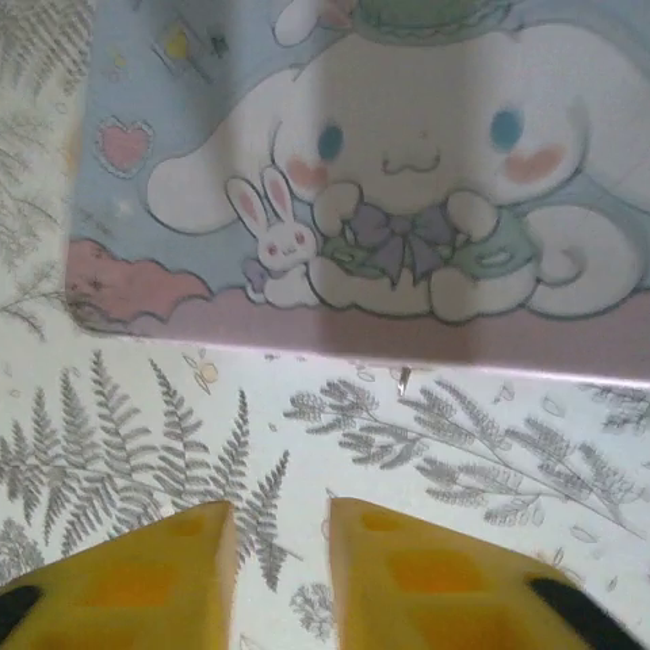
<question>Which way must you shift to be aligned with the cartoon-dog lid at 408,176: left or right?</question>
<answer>right</answer>
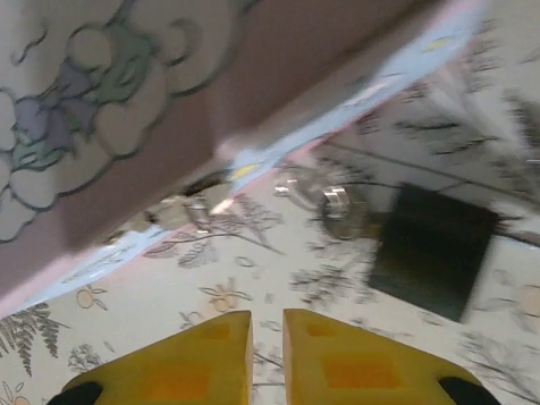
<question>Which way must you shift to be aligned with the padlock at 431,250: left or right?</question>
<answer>right</answer>
